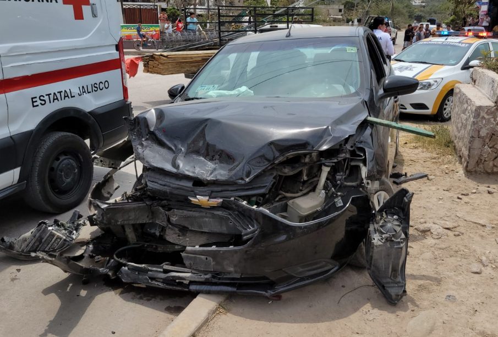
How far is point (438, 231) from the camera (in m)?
4.11
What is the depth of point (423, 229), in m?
4.19
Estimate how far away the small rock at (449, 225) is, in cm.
427.3
